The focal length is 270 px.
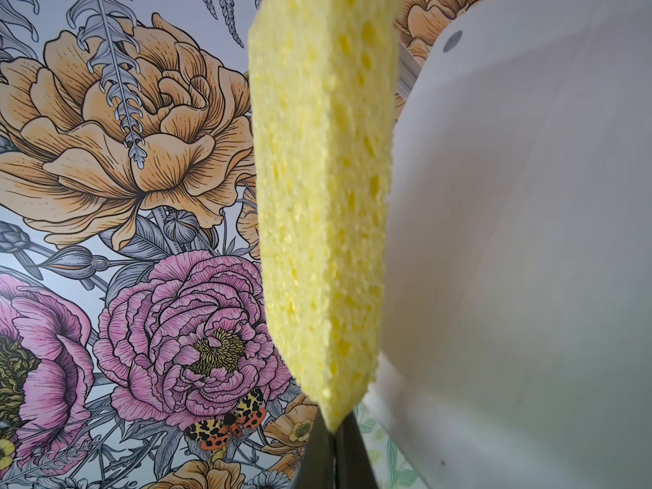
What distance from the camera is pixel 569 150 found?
7.6 cm

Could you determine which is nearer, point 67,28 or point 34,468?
point 67,28

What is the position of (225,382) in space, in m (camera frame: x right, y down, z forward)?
(-0.198, 0.255, 0.535)

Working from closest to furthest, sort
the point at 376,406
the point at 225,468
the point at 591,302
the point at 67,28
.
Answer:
the point at 591,302, the point at 376,406, the point at 67,28, the point at 225,468

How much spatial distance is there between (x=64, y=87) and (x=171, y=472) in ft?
2.081

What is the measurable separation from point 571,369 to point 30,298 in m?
0.588

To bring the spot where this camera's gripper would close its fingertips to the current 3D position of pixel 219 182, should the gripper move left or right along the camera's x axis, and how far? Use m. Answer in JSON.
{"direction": "left", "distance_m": 0.176}

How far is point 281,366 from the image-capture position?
574 mm

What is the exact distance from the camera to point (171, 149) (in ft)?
1.402

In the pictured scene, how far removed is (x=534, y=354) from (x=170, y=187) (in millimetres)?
485

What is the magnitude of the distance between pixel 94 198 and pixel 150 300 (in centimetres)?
16.3

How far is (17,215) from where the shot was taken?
14.93 inches

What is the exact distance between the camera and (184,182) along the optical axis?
443 millimetres

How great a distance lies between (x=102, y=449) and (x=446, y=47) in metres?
0.717

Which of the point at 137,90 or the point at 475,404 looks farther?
the point at 137,90

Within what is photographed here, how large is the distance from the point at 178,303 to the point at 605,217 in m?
0.531

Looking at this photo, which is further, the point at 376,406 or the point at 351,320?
the point at 376,406

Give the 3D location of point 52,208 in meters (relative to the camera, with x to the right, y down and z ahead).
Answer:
(-0.374, -0.046, 0.391)

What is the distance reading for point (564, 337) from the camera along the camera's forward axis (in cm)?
6.0

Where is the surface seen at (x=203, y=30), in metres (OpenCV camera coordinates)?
(-0.175, -0.286, 0.415)

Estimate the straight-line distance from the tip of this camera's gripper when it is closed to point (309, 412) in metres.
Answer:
0.619

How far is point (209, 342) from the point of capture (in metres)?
0.509

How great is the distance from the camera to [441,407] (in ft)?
0.260

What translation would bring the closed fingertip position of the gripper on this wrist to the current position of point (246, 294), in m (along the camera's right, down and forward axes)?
(-0.151, 0.033, 0.424)

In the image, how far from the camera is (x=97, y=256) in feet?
1.378

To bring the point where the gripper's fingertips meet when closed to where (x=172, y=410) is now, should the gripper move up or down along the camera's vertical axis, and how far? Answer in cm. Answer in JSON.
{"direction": "down", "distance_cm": 23.5}

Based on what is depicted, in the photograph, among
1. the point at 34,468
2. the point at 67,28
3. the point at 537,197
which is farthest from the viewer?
the point at 34,468
